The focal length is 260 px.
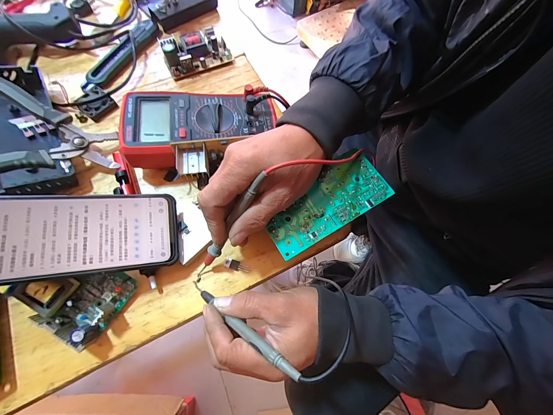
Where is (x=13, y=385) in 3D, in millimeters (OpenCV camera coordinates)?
(-246, 166, 246)

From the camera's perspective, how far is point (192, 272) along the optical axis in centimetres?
29.2

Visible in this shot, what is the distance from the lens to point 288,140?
0.236 metres

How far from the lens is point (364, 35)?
0.265 metres

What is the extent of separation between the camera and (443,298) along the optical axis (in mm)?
266

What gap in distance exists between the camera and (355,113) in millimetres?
266

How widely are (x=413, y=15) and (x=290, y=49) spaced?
3.613 ft

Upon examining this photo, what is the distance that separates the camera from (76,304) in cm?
25.9

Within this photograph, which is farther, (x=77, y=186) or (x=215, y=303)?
(x=77, y=186)

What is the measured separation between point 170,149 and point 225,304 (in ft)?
0.577

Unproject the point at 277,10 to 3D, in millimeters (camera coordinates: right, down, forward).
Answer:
(6, -962, 1281)

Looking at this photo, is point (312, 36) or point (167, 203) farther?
point (312, 36)

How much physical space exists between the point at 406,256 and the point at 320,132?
0.908 ft

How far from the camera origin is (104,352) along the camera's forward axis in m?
0.259

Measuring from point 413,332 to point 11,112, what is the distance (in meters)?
0.516

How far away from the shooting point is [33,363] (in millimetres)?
253

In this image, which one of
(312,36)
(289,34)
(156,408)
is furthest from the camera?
(289,34)

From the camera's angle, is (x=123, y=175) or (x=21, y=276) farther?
(x=123, y=175)

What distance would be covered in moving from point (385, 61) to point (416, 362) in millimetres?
276

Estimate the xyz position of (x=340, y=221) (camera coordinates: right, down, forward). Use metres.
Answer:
(0.068, 0.015, 0.280)

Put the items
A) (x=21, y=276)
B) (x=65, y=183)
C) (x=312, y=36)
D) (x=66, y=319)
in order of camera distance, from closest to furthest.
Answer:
1. (x=21, y=276)
2. (x=66, y=319)
3. (x=65, y=183)
4. (x=312, y=36)

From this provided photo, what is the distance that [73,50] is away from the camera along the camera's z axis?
396mm

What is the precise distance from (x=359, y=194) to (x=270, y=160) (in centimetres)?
12.4
